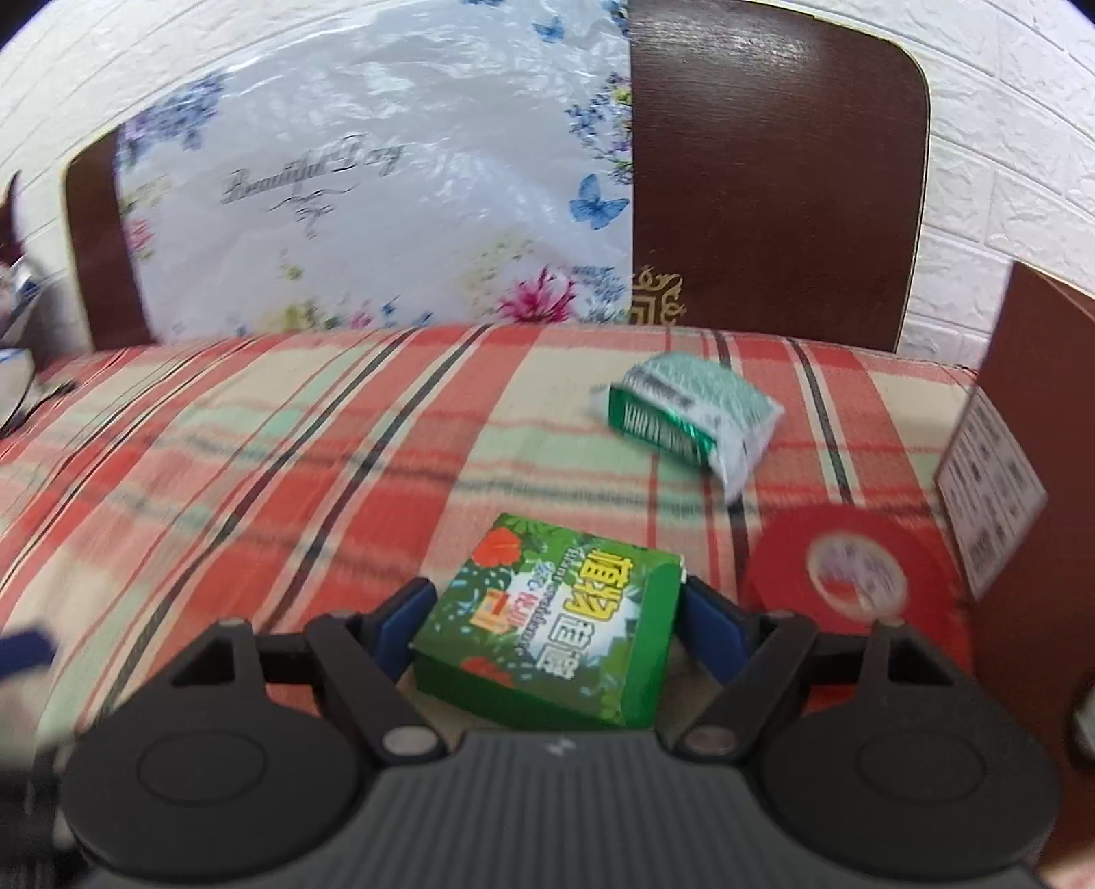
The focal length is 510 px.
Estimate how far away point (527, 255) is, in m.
0.317
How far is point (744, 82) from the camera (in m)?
0.232
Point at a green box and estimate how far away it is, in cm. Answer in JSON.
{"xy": [555, 616], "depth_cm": 10.9}
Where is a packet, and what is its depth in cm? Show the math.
Location: (692, 418)
Edge pixels: (629, 369), (760, 461)
Size in pixels = √((760 − 629)² + (461 − 369)²) = 160 px
Actual size ≈ 6.5 cm
Depth = focal length × actual size / size in pixels = 510 × 6.5 / 160 = 20.7 cm
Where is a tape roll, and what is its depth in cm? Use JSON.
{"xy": [856, 575], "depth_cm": 13.5}
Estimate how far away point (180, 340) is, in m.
0.385
